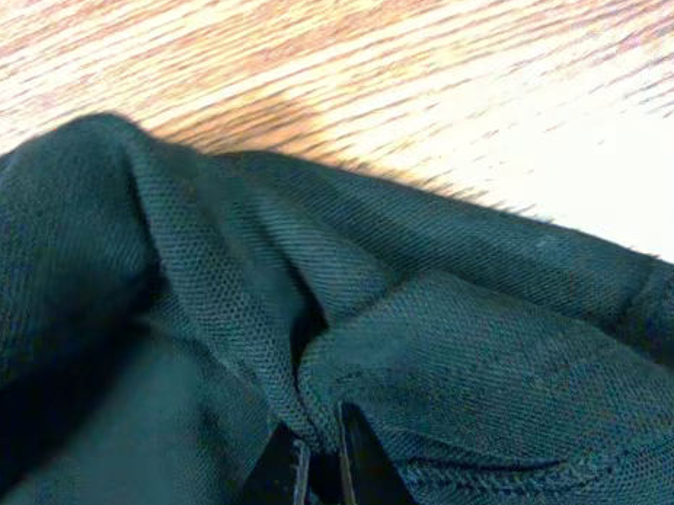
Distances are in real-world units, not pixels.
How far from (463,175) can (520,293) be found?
0.028 meters

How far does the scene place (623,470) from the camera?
0.087 m

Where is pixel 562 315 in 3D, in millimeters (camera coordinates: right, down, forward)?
(49, 13, 102)

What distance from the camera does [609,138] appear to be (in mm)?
104

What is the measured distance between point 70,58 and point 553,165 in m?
0.112

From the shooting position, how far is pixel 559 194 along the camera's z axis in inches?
4.12

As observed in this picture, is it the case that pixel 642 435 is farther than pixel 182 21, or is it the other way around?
pixel 182 21

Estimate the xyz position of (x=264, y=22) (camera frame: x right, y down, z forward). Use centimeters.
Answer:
(-1.6, -5.2, 10.6)

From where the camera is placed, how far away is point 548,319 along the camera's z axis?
0.091 meters

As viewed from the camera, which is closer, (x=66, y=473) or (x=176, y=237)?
(x=176, y=237)

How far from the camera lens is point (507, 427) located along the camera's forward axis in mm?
91

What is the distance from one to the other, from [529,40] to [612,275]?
2.15 inches

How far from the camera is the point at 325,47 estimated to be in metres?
0.105

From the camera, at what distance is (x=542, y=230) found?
0.331 ft

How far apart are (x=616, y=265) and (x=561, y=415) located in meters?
0.035

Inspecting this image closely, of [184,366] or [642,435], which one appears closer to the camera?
[642,435]

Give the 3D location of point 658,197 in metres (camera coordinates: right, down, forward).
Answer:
(0.071, -0.012, 0.104)

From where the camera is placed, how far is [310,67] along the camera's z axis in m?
0.106

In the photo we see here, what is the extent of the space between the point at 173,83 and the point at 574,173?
0.092m

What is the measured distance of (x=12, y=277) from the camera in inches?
3.39

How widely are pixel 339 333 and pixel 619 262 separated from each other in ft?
0.204
